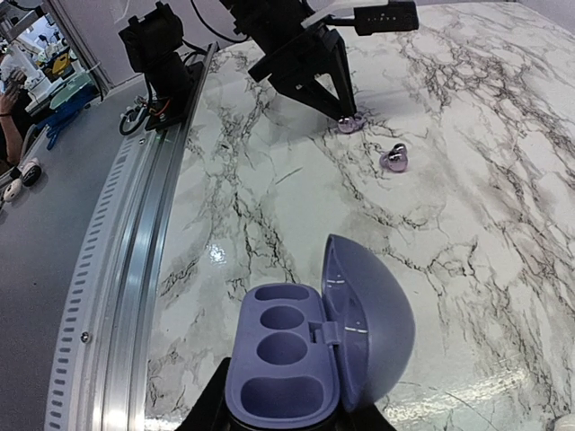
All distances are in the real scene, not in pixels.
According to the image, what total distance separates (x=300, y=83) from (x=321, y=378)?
25.0 cm

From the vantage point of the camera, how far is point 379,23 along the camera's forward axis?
206 mm

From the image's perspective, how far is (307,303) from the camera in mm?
98

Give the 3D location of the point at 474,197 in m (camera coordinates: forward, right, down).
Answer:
(0.210, 0.153, -0.012)

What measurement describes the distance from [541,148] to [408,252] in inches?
7.12

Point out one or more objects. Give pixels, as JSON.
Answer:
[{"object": "open lilac charging case", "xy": [287, 359]}]

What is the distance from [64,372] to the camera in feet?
0.70

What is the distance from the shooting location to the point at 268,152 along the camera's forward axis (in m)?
0.31

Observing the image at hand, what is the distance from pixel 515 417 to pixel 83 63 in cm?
89.9

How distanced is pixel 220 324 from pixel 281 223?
9.2 centimetres

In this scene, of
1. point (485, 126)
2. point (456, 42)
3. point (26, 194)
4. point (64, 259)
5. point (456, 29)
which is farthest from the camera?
point (26, 194)

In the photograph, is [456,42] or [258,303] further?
[456,42]

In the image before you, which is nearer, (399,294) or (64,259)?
(399,294)

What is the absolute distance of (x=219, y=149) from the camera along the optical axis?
0.34 metres

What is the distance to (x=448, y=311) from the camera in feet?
0.55

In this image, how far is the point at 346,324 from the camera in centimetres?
7.3

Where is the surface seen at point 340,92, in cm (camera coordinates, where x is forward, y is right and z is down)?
(26.4, 5.5, -11.0)

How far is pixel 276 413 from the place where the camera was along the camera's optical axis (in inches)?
2.61
